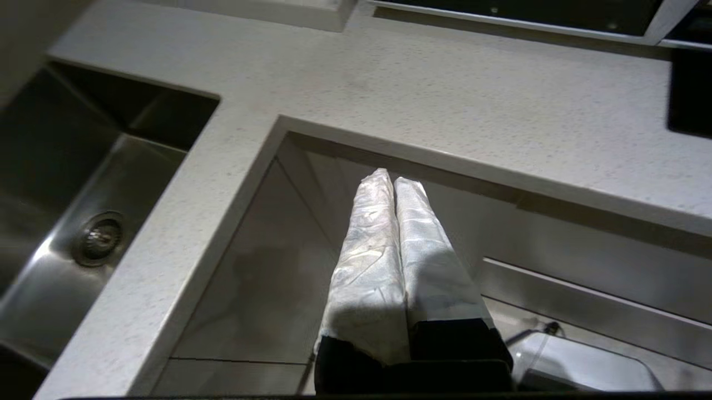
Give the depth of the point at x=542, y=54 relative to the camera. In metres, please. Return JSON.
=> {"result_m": 0.486}
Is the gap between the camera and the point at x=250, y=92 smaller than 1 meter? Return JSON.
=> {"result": true}
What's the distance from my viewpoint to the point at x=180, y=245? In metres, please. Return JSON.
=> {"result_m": 0.457}
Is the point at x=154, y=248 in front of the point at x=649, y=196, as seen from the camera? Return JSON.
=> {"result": false}
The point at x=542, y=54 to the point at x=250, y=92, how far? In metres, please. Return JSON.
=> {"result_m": 0.408}
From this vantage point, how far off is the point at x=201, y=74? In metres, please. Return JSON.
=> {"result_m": 0.566}
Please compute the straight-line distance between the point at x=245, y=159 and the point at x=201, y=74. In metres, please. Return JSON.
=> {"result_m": 0.183}
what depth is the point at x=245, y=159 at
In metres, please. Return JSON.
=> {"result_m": 0.493}
